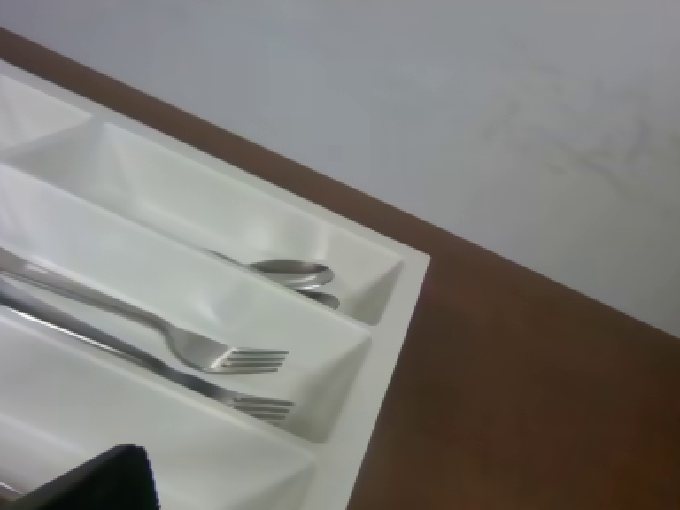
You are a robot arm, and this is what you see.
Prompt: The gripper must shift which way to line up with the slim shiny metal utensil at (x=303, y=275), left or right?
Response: left

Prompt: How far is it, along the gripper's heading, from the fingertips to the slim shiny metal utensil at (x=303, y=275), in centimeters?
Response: 30.2 cm

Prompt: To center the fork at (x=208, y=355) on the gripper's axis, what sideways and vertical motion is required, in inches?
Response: left 4.8 in, down 4.4 in

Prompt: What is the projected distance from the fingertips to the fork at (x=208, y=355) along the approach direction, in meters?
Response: 0.203 m

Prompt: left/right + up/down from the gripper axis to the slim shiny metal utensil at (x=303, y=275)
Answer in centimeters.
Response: left 8.7 cm, down 10.9 cm

